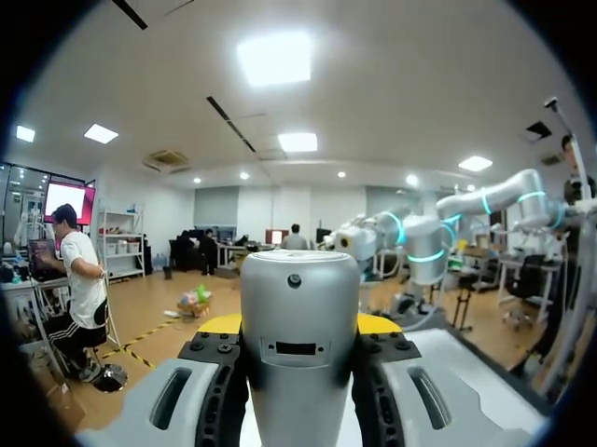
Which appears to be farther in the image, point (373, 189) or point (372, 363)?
point (373, 189)

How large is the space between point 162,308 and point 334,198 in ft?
14.188

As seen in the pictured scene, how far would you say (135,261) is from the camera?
3343 mm

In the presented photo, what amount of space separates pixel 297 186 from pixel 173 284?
371.4 cm

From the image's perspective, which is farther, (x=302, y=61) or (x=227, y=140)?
(x=227, y=140)

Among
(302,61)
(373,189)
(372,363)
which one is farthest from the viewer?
(373,189)

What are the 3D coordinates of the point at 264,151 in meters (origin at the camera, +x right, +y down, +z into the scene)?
(-0.723, -1.471, 3.417)

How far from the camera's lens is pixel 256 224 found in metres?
5.011

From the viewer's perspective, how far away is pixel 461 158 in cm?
278.0

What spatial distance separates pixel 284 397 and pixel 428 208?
15.911 ft

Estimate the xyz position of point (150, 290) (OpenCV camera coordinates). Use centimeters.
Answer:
(-278.0, 109.0, 268.4)

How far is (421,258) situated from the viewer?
42.7 cm

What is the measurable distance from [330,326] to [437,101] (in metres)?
2.631

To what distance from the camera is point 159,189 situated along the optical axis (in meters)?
4.113

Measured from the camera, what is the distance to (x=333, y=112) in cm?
218.6

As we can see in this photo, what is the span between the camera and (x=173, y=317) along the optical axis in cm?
195.4

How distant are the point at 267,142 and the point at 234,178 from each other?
190.2 cm

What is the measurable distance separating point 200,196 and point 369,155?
4.638 meters

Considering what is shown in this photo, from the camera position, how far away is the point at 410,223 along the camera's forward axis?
443 mm

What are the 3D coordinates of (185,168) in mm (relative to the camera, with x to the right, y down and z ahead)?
(-2758, -1457, 3856)

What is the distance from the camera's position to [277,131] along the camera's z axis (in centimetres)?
272.6

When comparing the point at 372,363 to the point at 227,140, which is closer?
the point at 372,363

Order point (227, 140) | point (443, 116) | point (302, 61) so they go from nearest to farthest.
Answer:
point (302, 61), point (443, 116), point (227, 140)
